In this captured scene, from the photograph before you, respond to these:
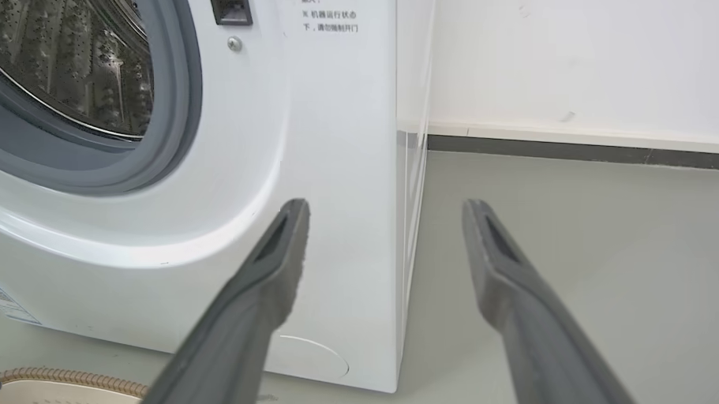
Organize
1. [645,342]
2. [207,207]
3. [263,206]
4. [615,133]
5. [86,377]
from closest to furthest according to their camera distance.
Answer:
[263,206], [207,207], [86,377], [645,342], [615,133]

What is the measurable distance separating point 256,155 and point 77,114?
0.300 m

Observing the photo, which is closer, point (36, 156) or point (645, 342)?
point (36, 156)

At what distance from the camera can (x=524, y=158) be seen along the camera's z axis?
0.882 metres

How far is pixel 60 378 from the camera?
40.7 cm

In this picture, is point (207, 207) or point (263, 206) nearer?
point (263, 206)

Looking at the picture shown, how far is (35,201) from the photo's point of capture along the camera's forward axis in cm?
40.6

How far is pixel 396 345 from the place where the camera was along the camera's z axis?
426 mm

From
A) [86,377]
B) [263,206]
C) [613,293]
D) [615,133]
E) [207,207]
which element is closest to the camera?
[263,206]

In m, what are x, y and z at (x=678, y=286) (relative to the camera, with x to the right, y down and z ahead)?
(0.518, 0.138, 0.595)

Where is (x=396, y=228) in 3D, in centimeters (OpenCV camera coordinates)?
(2.8, 2.0, 29.7)

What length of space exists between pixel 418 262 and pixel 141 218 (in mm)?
441

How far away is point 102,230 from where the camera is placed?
1.353 ft

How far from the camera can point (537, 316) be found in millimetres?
73

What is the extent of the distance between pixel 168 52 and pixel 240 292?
0.229 metres

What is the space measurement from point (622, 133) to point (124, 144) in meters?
0.897

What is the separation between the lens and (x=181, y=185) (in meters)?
0.342

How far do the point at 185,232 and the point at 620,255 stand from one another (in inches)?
26.93

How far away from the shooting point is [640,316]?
56.5 cm

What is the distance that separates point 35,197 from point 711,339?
877 millimetres

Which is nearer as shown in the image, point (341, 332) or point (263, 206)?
point (263, 206)

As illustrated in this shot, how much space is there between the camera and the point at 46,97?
0.446 m

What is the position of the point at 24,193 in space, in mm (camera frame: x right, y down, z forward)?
(-344, -9, 402)
